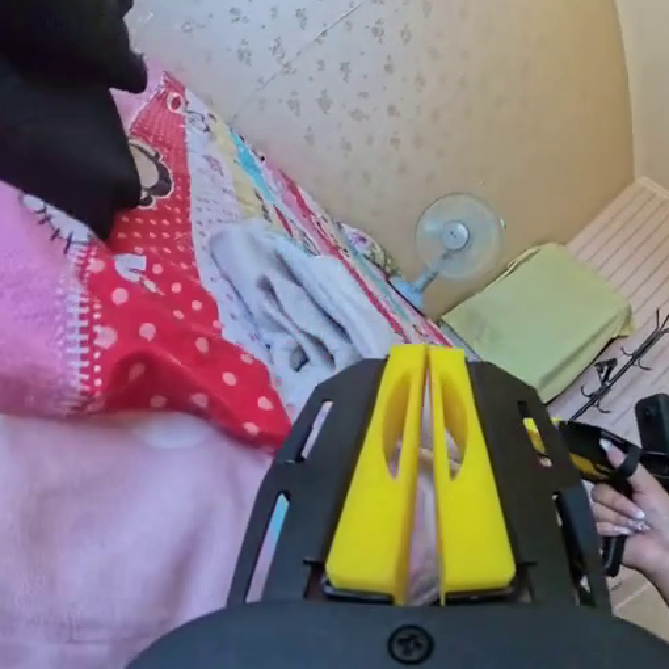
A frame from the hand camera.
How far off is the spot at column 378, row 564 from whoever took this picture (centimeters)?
about 6.1 centimeters
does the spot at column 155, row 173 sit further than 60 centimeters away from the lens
no
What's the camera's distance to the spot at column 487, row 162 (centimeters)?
about 192.7 centimeters
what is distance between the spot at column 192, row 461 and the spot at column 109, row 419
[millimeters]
about 39 millimeters
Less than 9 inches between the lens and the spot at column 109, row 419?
yes
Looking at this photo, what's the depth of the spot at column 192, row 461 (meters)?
about 0.151 meters
